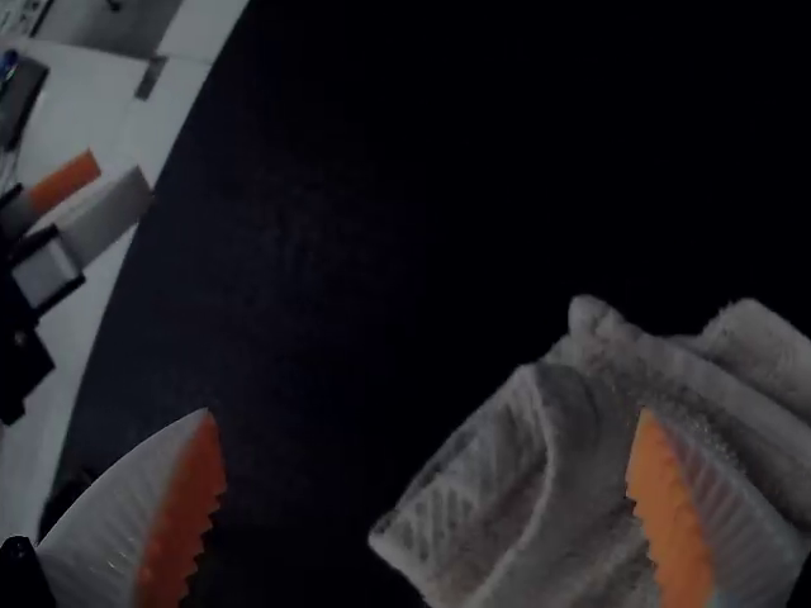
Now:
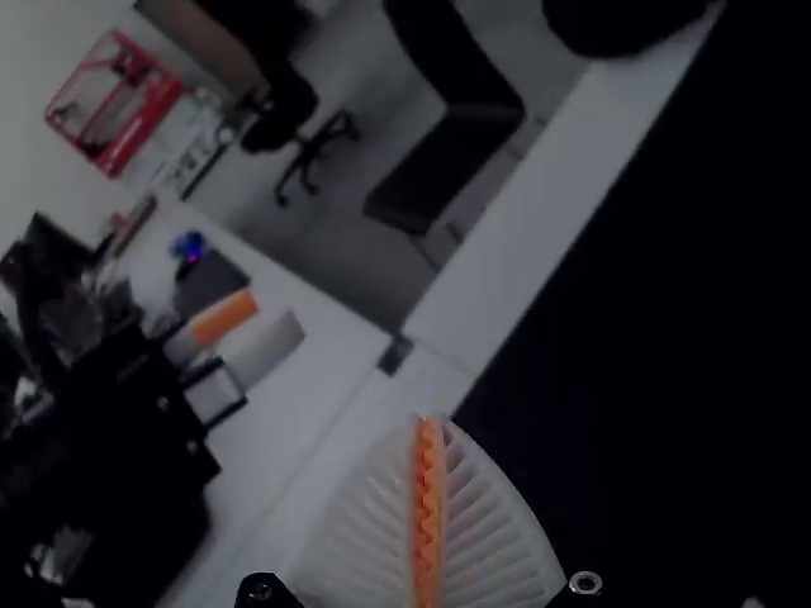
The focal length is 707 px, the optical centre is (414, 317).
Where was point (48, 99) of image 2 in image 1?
out of view
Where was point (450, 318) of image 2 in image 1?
[198, 19]
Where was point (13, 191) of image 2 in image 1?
out of view
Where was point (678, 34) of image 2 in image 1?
out of view
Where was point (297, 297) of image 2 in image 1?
[79, 65]
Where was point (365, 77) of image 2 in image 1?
out of view
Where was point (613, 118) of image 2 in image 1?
out of view
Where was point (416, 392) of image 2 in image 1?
[165, 106]
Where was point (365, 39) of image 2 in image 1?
out of view
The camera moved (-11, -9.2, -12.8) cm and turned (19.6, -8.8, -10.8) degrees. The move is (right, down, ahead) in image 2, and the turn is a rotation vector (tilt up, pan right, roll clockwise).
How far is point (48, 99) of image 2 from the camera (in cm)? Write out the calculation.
Same point in image 1: out of view, so can't triangulate
Estimated depth ≈ 374.2 cm
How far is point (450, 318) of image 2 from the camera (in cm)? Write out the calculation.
Same point in image 1: (198, 19)
Lens distortion: too large to triangulate
Estimated depth ≈ 77.4 cm
